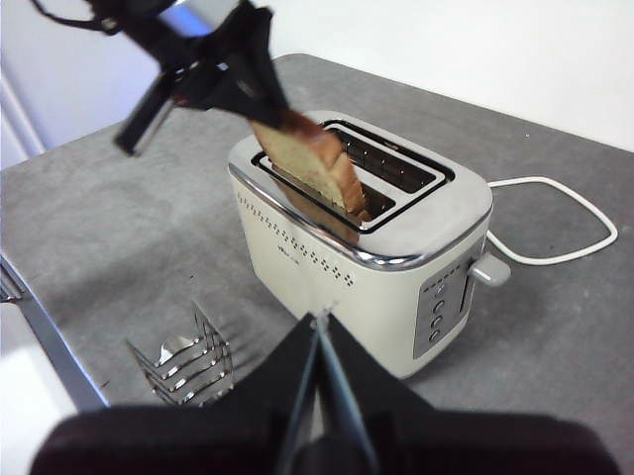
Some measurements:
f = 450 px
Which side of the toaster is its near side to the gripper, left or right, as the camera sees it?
left
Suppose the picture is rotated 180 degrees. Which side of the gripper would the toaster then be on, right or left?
left
